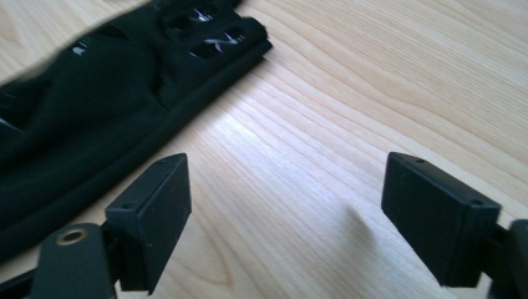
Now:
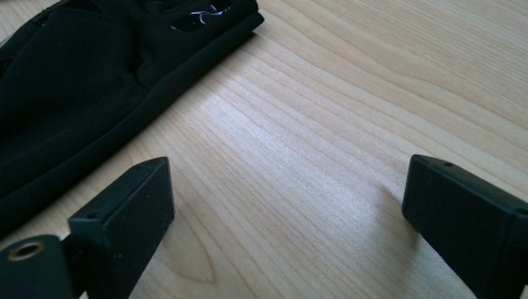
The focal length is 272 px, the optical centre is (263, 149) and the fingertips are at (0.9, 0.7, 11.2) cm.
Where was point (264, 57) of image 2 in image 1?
[273, 81]
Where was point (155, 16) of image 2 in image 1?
[176, 44]
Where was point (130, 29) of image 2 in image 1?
[153, 55]
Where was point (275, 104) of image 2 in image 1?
[282, 124]
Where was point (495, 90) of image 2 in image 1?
[479, 116]
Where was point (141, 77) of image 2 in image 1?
[163, 99]
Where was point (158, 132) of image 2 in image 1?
[177, 148]
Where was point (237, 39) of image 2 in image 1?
[248, 63]
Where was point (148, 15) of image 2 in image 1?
[170, 43]
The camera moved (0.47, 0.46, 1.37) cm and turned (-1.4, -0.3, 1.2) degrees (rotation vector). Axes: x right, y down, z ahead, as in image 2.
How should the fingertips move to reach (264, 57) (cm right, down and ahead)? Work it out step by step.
Match in image 1: (273, 81)
Lens distortion: small
With the camera's turn undone = (273, 81) rotated by (1.4, 0.3, -1.2) degrees = (273, 74)
Parallax in y = 74 - 57 = 17 px
Pixels from centre = 74 - 149 = -75 px
Depth = (focal length * move down - pixels from centre * move ahead) / parallax = (272 * 0.46 - (-75) * 1.37) / 17 = (125.12 - (-102.75)) / 17 = 227.87 / 17 = 13.4 cm
Right of the camera = (x - centre x) * depth / focal length = (264 - 263) * 13.4 / 272 = 0.0 cm
Down from the camera = (y - centre y) * depth / focal length = (57 - 149) * 13.4 / 272 = -4.5 cm
From the fingertips = (right, down, depth) - fingertips = (0.0, -4.5, 13.4) - (0.9, 0.7, 11.2) = (-0.9, -5.2, 2.2) cm
If I closed now, would that point be between the fingertips? no
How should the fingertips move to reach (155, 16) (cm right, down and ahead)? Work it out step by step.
Match in image 1: (176, 44)
Lens distortion: small
With the camera's turn undone = (176, 44) rotated by (1.4, 0.3, -1.2) degrees = (174, 38)
Parallax in y = 38 - 16 = 22 px
Pixels from centre = 38 - 149 = -111 px
Depth = (focal length * move down - pixels from centre * move ahead) / parallax = (272 * 0.46 - (-111) * 1.37) / 22 = (125.12 - (-152.07)) / 22 = 277.19 / 22 = 12.6 cm
Right of the camera = (x - centre x) * depth / focal length = (155 - 263) * 12.6 / 272 = -5.0 cm
Down from the camera = (y - centre y) * depth / focal length = (16 - 149) * 12.6 / 272 = -6.2 cm
From the fingertips = (right, down, depth) - fingertips = (-5.0, -6.2, 12.6) - (0.9, 0.7, 11.2) = (-5.9, -6.9, 1.4) cm
If I closed now, would that point be between the fingertips? no
